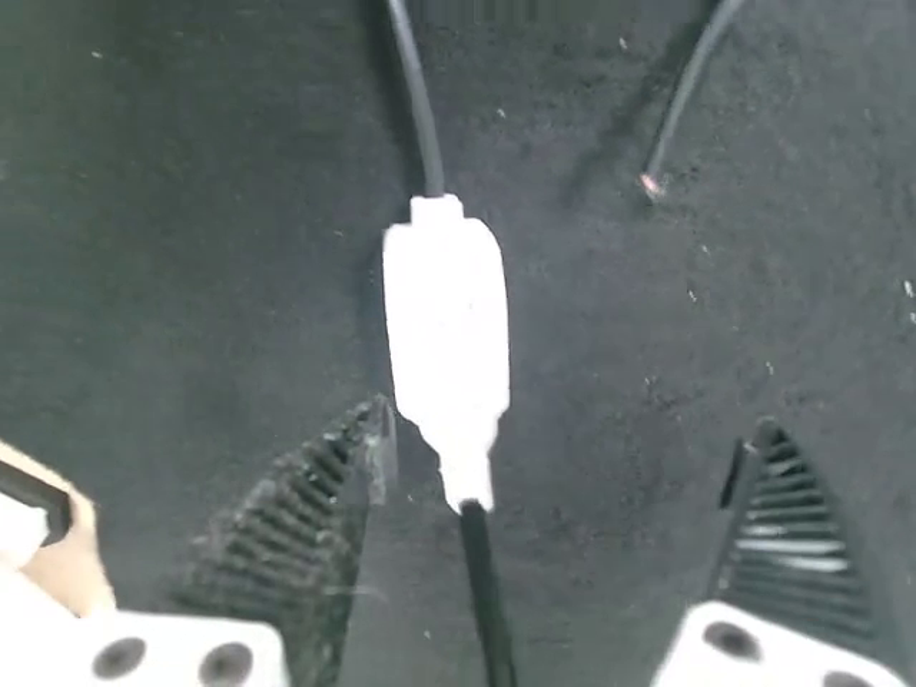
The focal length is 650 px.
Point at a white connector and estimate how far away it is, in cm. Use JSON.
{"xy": [447, 311], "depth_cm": 16.5}
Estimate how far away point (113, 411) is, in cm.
18.6
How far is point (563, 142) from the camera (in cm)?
16.6
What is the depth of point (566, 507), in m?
0.215
